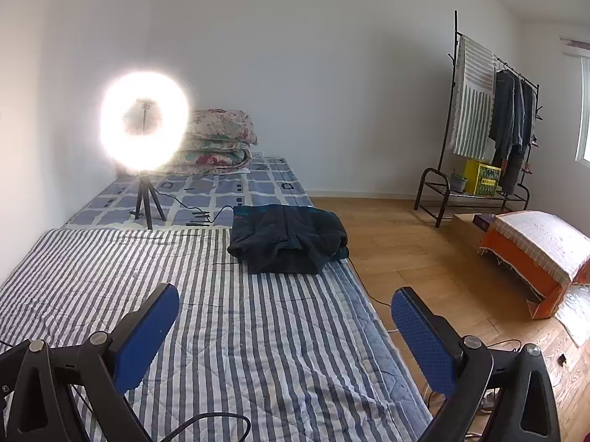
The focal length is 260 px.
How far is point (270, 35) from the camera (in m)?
1.493
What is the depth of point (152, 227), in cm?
71.6
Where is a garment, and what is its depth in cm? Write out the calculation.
Pixel: (273, 237)
Edges: (231, 238), (347, 240)
Size in the image = sqrt((347 - 231)^2 + (240 - 238)^2) = 116 px
True size: about 29.2 cm
Depth = focal length * true size / size in the image = 260 * 29.2 / 116 = 65.4 cm
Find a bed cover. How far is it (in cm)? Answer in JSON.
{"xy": [298, 354], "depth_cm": 37.7}
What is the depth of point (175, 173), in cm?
122.9
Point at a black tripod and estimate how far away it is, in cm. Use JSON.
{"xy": [145, 188], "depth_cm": 72.3}
